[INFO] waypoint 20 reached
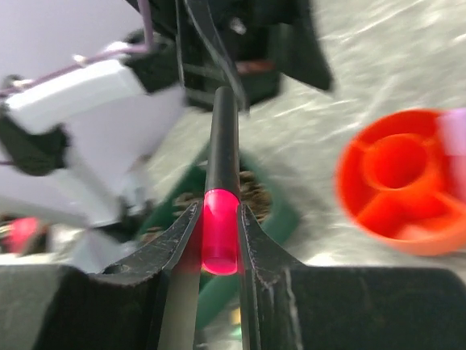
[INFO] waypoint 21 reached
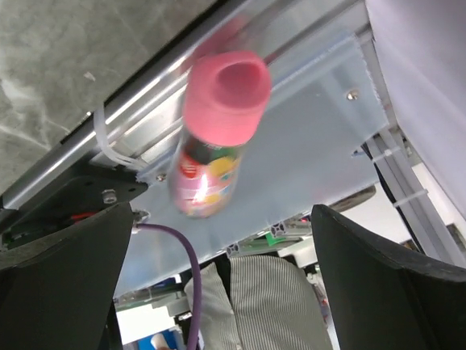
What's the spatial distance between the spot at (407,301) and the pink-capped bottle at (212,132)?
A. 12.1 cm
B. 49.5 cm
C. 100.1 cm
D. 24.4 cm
A
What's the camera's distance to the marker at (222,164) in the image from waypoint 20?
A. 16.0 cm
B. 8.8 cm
A
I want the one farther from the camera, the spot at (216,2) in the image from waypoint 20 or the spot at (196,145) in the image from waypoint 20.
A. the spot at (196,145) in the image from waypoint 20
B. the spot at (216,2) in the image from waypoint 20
A
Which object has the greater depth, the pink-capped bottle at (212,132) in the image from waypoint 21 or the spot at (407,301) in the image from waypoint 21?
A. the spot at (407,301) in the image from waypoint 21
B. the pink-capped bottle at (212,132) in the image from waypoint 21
B
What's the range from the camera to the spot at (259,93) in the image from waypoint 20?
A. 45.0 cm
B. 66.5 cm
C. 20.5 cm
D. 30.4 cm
B
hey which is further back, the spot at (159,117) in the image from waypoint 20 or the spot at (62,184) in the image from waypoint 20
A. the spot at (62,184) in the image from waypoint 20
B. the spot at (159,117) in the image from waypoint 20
B
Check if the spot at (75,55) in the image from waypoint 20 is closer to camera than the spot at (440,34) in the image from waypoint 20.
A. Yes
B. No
B
